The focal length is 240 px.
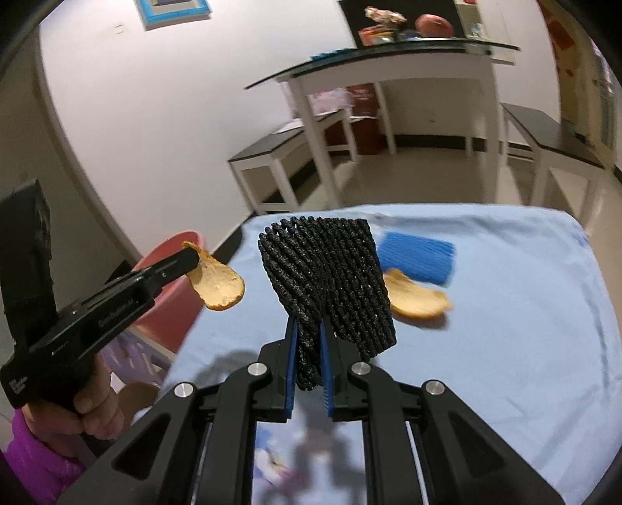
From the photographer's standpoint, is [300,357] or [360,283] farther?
[360,283]

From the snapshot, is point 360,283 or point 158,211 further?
point 158,211

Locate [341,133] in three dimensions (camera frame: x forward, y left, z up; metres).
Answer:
(1.639, -0.246, 1.004)

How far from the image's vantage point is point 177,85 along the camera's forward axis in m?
0.755

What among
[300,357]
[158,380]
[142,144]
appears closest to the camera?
[300,357]

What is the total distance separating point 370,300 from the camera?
135mm

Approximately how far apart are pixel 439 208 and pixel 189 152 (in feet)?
3.548

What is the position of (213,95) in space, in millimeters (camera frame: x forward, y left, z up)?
(932, 497, 867)

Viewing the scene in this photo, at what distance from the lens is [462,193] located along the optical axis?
3.492 feet

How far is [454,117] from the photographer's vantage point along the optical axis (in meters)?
1.255

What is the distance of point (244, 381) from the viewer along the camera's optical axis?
0.069 m

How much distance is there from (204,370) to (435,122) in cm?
193.5

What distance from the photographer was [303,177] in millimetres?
1680

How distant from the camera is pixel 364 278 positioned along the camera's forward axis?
13.9 cm

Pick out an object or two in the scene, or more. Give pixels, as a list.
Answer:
- purple sleeve [35,466]

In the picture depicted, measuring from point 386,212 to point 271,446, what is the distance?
0.289 metres

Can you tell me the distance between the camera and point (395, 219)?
283 mm

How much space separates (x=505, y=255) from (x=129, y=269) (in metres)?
2.345
